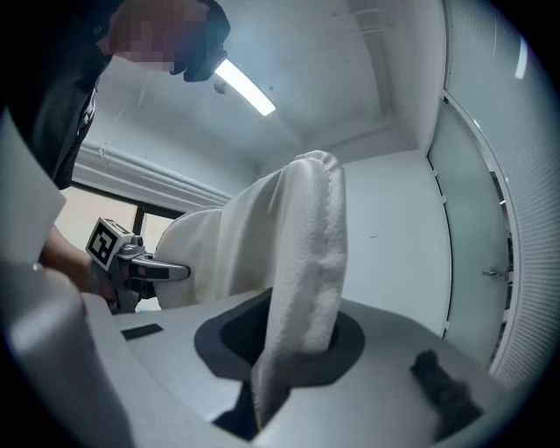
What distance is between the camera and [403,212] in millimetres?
1265

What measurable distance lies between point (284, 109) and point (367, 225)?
235.6cm

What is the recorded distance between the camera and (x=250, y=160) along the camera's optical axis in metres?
3.14

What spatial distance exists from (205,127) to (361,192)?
10.197 feet

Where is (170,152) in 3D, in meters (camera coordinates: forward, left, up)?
(1.716, 1.907, 1.226)

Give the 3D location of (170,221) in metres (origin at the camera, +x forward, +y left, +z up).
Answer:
(1.982, 2.003, 0.034)

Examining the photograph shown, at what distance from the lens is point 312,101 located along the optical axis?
178.0 centimetres

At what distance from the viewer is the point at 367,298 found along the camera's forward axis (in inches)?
52.18

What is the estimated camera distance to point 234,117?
6.598 ft

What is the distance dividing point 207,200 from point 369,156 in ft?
9.63

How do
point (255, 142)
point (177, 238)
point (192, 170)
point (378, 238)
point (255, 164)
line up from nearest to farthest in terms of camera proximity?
point (177, 238) < point (378, 238) < point (192, 170) < point (255, 142) < point (255, 164)

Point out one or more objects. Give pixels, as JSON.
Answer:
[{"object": "fabric", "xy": [301, 288]}]

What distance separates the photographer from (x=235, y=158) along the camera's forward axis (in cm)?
280.7

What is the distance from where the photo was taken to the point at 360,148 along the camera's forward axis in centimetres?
192.1

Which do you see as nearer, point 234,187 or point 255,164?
point 234,187

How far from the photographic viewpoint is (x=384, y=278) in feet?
4.16

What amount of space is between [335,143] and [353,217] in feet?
4.92

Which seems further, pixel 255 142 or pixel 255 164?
pixel 255 164
